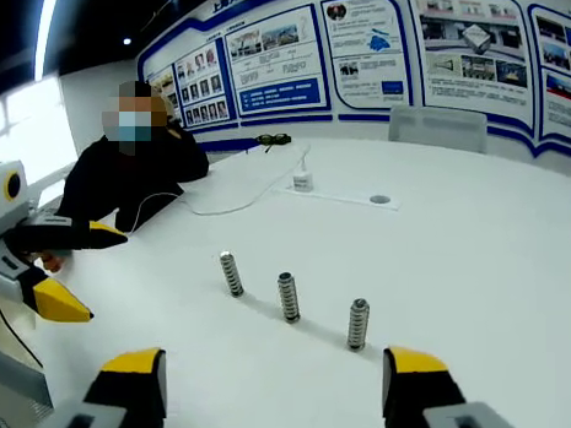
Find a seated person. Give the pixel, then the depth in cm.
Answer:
(130, 167), 63.9 cm

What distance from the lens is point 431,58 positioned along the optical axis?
148.5cm

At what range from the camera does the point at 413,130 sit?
3.116 feet

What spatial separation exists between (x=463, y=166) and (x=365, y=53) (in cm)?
167.3

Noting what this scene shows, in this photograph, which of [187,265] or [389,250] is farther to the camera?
[187,265]

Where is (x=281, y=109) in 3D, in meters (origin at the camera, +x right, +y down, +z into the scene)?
(-0.032, -1.103, 2.570)

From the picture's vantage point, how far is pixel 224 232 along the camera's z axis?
0.450 m

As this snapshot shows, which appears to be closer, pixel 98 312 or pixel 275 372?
pixel 275 372

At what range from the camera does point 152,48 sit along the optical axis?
3250mm

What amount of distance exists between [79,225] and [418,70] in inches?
86.81

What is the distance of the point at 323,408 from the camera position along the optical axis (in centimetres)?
15.7

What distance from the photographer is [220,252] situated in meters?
0.393

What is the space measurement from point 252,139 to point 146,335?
2964 millimetres

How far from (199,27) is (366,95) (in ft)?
7.703

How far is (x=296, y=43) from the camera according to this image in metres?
2.080

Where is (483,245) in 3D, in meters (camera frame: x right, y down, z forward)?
(0.297, 0.042, 0.301)

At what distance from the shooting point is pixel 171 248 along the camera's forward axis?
0.424 m
